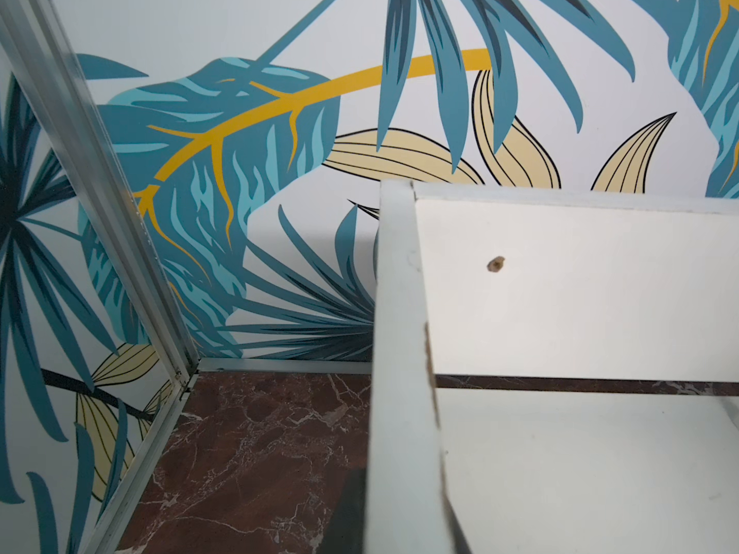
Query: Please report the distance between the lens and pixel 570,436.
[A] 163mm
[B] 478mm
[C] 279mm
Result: A
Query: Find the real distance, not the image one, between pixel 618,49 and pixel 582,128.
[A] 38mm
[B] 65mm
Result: B
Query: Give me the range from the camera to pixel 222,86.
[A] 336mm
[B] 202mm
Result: A
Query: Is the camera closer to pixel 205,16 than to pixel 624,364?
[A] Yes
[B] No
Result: B
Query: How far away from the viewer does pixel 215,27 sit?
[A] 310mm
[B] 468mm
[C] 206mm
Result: A
